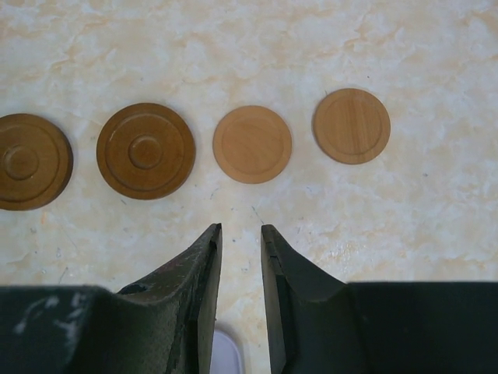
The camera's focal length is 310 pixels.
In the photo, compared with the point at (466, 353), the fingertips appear higher.
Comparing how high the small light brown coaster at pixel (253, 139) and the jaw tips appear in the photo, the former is higher.
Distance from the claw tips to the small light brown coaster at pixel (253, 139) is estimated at 21 cm.
